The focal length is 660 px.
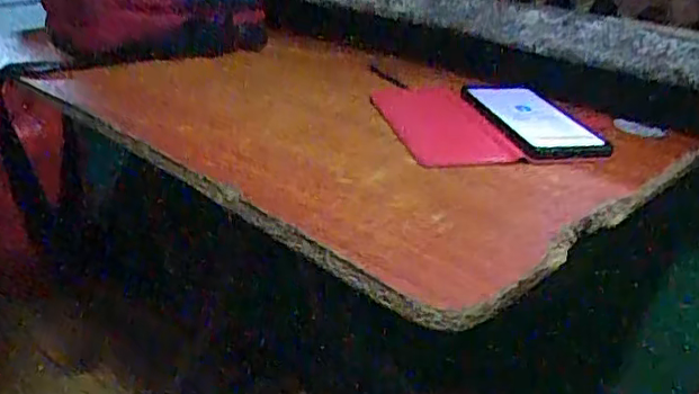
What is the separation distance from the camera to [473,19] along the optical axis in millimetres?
692

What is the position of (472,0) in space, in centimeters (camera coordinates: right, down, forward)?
(12.6, -20.1, 66.9)

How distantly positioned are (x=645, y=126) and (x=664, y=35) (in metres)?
0.09

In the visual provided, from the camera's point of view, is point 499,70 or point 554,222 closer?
point 554,222

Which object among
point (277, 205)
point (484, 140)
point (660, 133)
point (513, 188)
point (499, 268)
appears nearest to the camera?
point (499, 268)

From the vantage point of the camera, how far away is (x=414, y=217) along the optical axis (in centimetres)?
45.1

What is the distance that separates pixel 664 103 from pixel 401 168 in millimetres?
277

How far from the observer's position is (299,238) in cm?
42.6

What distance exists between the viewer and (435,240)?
1.411 feet

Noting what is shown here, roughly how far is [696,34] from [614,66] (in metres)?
0.07

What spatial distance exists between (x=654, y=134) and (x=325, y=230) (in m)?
0.37

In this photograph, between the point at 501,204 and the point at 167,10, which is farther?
the point at 167,10

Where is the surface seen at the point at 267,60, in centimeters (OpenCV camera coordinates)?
(-9.9, -16.5, 79.2)

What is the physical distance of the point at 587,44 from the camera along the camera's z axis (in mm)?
633

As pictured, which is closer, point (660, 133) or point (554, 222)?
point (554, 222)

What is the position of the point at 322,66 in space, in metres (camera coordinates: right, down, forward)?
(-0.032, -0.153, 0.770)

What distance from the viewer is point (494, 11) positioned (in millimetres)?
674

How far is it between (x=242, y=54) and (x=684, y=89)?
0.49 metres

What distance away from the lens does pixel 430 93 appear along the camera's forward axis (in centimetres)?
63.6

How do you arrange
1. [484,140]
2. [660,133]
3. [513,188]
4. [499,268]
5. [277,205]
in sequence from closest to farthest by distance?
[499,268] → [277,205] → [513,188] → [484,140] → [660,133]

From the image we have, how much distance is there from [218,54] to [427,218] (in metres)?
0.45

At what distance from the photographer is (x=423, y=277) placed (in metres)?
0.39

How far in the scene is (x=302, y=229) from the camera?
428mm
